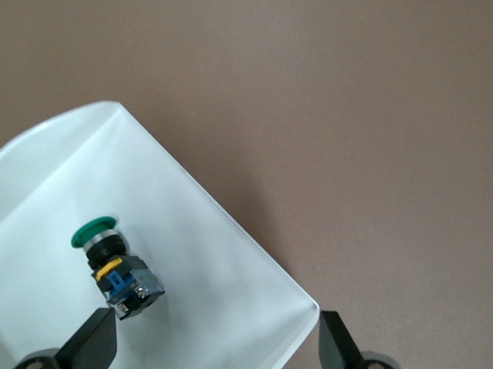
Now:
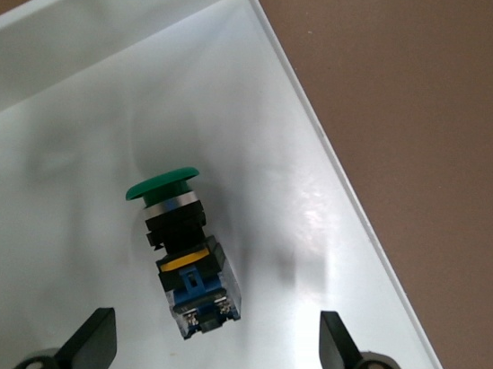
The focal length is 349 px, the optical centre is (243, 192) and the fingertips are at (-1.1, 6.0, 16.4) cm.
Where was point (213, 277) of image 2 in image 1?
[127, 275]
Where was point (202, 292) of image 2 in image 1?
[123, 286]
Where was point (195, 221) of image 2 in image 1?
[113, 245]
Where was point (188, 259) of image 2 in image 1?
[108, 267]
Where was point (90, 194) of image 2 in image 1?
[59, 255]
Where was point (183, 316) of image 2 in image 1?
[117, 305]
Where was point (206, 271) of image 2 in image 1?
[123, 272]
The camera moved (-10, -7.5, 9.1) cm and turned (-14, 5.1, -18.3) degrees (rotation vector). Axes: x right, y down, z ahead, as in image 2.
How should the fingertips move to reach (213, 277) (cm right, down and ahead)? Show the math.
Same point in image 1: (127, 275)
Lens distortion: small
Without the rotation = (127, 275) rotated by (14, -5.1, 18.3) degrees = (86, 145)
Shift in y = 145 − 277 = -132 px
Pixels from centre = 145 − 192 = -47 px
Depth = (focal length × move down − pixels from centre × move ahead) / shift = (349 × (-7.5) − (-47) × 9.1) / (-132) = (-2617.5 − (-427.7)) / (-132) = -2189.8 / (-132) = 16.6 cm
Right of the camera = (x − centre x) × depth / focal length = (213 − 243) × 16.6 / 349 = -1.4 cm
Down from the camera = (y − centre y) × depth / focal length = (277 − 192) × 16.6 / 349 = 4.0 cm
From the fingertips = (right, down, depth) − fingertips = (-1.4, 4.0, 16.6) − (-1.1, 6.0, 16.4) = (-0.3, -2.0, 0.2) cm
If I closed now, would that point be between the fingertips? no
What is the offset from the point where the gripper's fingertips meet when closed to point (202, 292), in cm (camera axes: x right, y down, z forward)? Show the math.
Same point in image 1: (123, 286)
Lens distortion: small
Without the rotation = (123, 286) rotated by (14, -5.1, 18.3) degrees = (80, 154)
Shift in y = 154 − 292 = -138 px
Pixels from centre = 154 − 192 = -38 px
Depth = (focal length × move down − pixels from centre × move ahead) / shift = (349 × (-7.5) − (-38) × 9.1) / (-138) = (-2617.5 − (-345.8)) / (-138) = -2271.7 / (-138) = 16.5 cm
Right of the camera = (x − centre x) × depth / focal length = (202 − 243) × 16.5 / 349 = -1.9 cm
Down from the camera = (y − centre y) × depth / focal length = (292 − 192) × 16.5 / 349 = 4.7 cm
From the fingertips = (right, down, depth) − fingertips = (-1.9, 4.7, 16.5) − (-1.1, 6.0, 16.4) = (-0.8, -1.3, 0.1) cm
If I closed now, would that point be between the fingertips? maybe
